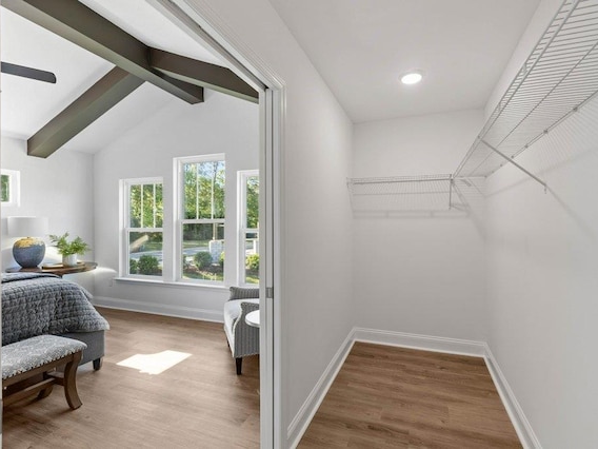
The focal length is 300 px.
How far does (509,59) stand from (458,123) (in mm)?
979

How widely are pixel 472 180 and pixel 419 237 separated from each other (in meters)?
0.76

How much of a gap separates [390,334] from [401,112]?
232 cm

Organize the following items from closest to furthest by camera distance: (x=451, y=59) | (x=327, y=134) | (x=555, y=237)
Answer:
(x=555, y=237)
(x=451, y=59)
(x=327, y=134)

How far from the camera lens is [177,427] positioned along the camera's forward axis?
6.73 feet

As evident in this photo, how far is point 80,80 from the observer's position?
368cm

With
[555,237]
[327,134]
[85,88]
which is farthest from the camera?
[85,88]

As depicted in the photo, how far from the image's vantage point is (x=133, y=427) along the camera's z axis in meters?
2.06

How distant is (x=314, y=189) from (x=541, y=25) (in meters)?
1.51

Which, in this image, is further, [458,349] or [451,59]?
[458,349]

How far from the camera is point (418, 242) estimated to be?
310 cm

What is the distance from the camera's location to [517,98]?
121cm

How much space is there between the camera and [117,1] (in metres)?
2.25

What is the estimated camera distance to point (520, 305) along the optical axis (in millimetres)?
1897

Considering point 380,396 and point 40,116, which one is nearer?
point 380,396

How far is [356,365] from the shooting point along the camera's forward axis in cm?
278

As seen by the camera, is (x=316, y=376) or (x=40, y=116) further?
(x=40, y=116)

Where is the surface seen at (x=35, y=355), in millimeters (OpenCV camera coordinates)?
(-1700, 849, 2053)

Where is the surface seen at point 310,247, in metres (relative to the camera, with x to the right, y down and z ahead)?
(0.08, 0.16, 2.08)

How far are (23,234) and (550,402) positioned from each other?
5.36 meters

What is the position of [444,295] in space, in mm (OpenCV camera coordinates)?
(1486, 723, 3008)

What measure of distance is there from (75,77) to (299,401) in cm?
414

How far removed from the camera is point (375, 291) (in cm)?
327
